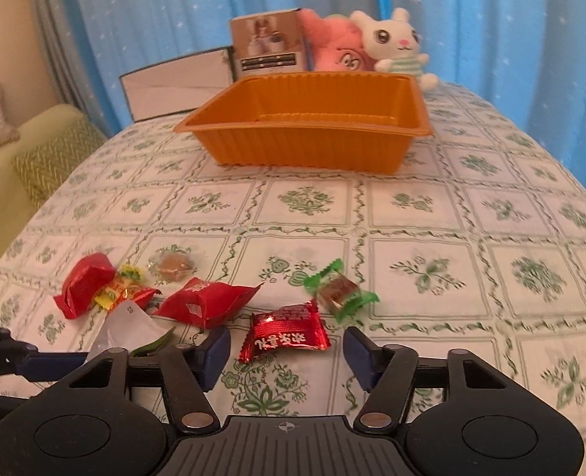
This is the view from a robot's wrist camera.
Of the spot at (x=441, y=226) and the spot at (x=192, y=122), which has the smaller depth?
spot at (x=441, y=226)
Of the spot at (x=187, y=229) and the spot at (x=390, y=398), which has the smaller depth?
spot at (x=390, y=398)
Of the spot at (x=392, y=257) and the spot at (x=185, y=350), which has the smaller depth?
spot at (x=185, y=350)
How far is the spot at (x=291, y=51) from where the picture was taken? Answer in centimetres. Number only.
51.1
